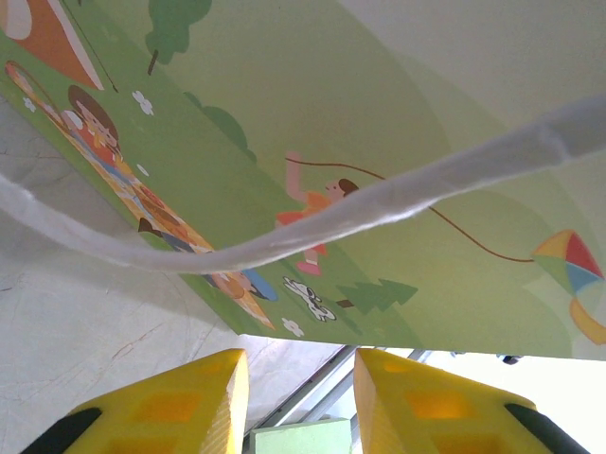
Judging from the image, how far is the point at 361,367 from the point at 342,357?
A) 11.4 cm
B) 22.7 cm
C) 89.9 cm
D) 45.2 cm
Answer: B) 22.7 cm
Judging from the image, how far is the point at 55,408 from the point at 91,211?
A) 20.4 cm
B) 5.9 cm
C) 11.0 cm
D) 37.8 cm
Answer: C) 11.0 cm
Judging from the image, how far is the point at 102,207 from the point at 236,334?
A) 11.9 cm
B) 5.9 cm
C) 2.9 cm
Answer: A) 11.9 cm
I need to know: is the point at 361,367 nearer the camera than the point at 236,334 is?
A) Yes
B) No
Answer: A) Yes
Estimate the distance from the camera to the point at 342,357.
A) 29.8 cm
B) 57.1 cm
Answer: A) 29.8 cm
So how far away from us is the point at 91,211 in this picture?
A) 14.4 cm
B) 34.7 cm
C) 53.7 cm
D) 22.4 cm
Answer: D) 22.4 cm
